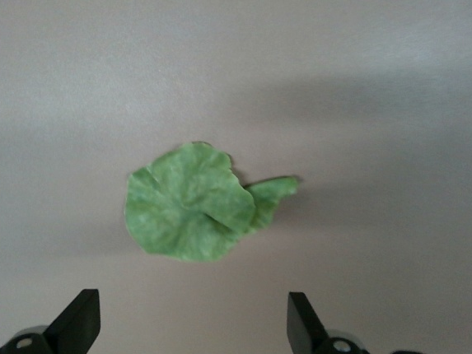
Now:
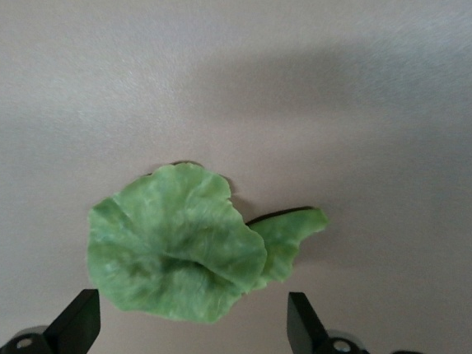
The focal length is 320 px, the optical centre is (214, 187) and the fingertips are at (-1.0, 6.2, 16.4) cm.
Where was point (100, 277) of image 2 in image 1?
[134, 225]
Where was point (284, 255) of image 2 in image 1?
[267, 209]
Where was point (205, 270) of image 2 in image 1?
[211, 220]
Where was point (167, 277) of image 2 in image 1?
[183, 225]
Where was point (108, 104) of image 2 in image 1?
[147, 101]
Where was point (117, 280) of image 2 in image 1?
[147, 227]
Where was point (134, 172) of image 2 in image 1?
[163, 149]
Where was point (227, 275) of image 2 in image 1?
[227, 223]
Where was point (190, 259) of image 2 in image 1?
[201, 211]
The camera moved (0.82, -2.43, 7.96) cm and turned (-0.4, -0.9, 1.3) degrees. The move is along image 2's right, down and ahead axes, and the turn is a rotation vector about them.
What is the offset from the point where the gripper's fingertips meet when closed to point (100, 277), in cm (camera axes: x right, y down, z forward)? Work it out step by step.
Match in image 1: (134, 225)
Lens distortion: small
Corrected for the turn = (134, 225) rotated by (0.4, 0.9, -1.3) degrees = (140, 224)
Shift in y = 224 - 277 = -53 px
Pixels from centre = 224 - 187 = 37 px
Depth = (focal length · move down - pixels from centre · move ahead) / shift = (320 · (-2.43) - 37 · 7.96) / (-53) = (-777.6 - 294.52) / (-53) = -1072.12 / (-53) = 20.2 cm
Right of the camera ≈ -7.3 cm
Down from the camera ≈ 5.8 cm
Offset = (right, down, depth) - fingertips = (-7.3, 5.8, 20.2) - (-1.0, 6.2, 16.4) = (-6.3, -0.4, 3.8) cm
Between the fingers? no
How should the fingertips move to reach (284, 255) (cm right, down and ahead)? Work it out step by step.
Match in image 1: (267, 209)
Lens distortion: small
Corrected for the turn = (267, 209) rotated by (0.4, 0.9, -1.3) degrees = (273, 206)
Shift in y = 206 - 255 = -49 px
Pixels from centre = 206 - 187 = 19 px
Depth = (focal length · move down - pixels from centre · move ahead) / shift = (320 · (-2.43) - 19 · 7.96) / (-49) = (-777.6 - 151.24) / (-49) = -928.84 / (-49) = 19.0 cm
Right of the camera = (x - centre x) · depth / focal length = (284 - 214) · 19.0 / 320 = 4.2 cm
Down from the camera = (y - centre y) · depth / focal length = (255 - 187) · 19.0 / 320 = 4.0 cm
Offset = (right, down, depth) - fingertips = (4.2, 4.0, 19.0) - (-1.0, 6.2, 16.4) = (5.2, -2.2, 2.6) cm
Between the fingers? no
